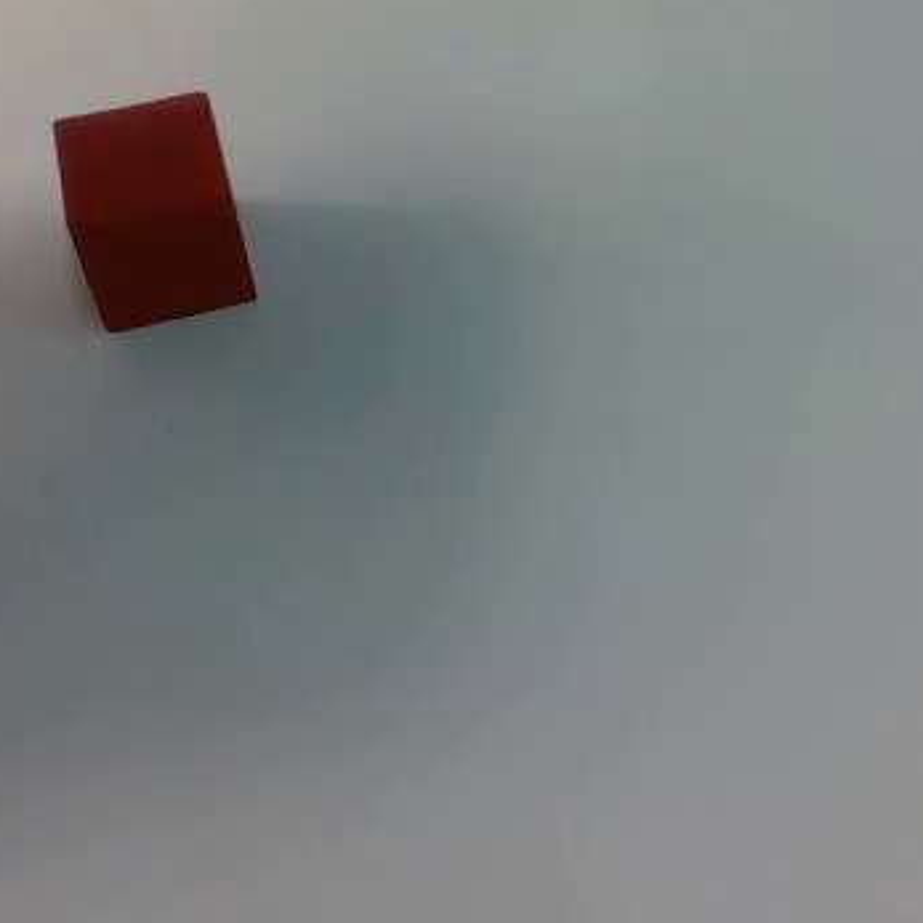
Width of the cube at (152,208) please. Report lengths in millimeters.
48 mm
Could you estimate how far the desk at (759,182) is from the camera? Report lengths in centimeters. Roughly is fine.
54 cm
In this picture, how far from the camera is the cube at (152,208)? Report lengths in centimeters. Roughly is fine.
48 cm
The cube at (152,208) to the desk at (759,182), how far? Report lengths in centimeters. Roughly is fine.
20 cm
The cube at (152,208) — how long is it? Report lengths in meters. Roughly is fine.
0.07 m
